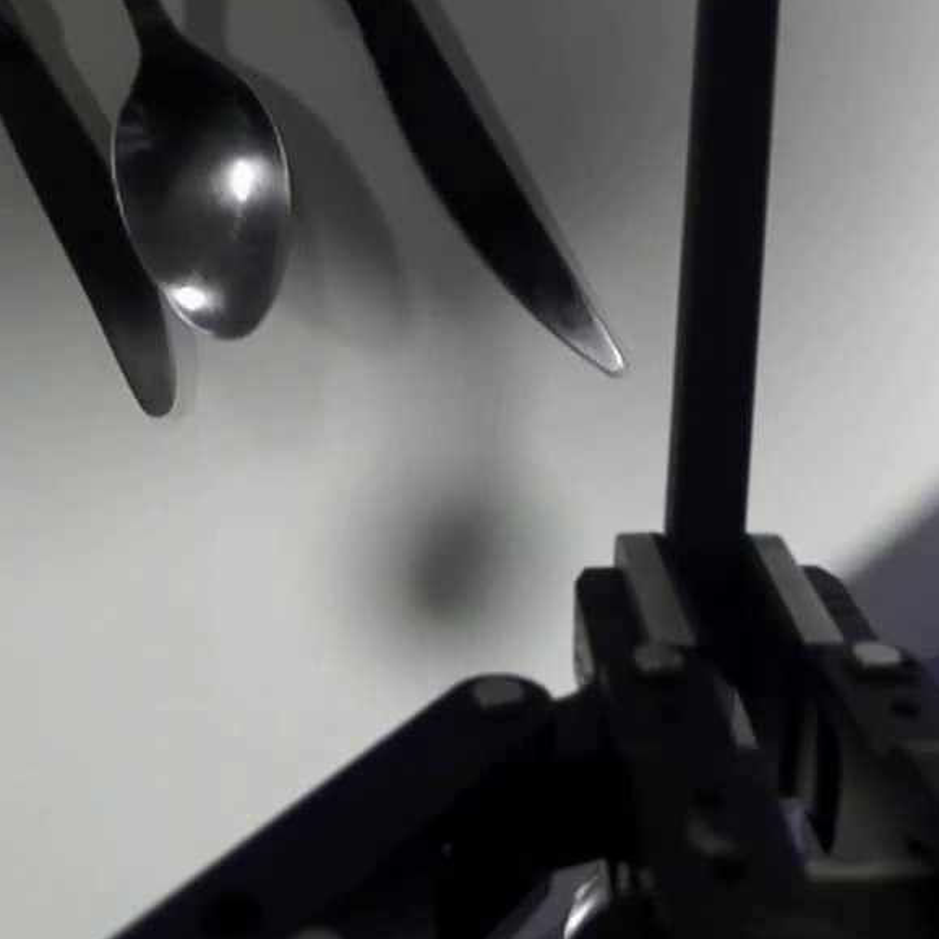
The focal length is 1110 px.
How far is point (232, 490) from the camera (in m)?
0.29
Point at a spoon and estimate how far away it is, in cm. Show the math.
Location: (205, 177)
Opposite edges: (113, 127), (267, 111)
Apparent span = √((267 − 113)² + (127 − 111)²) = 155 px
Actual span ≈ 3.4 cm
Distance = focal length × actual span / apparent span = 1110 × 3.4 / 155 = 24.3 cm
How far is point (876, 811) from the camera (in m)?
0.11
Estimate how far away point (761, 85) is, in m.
0.15
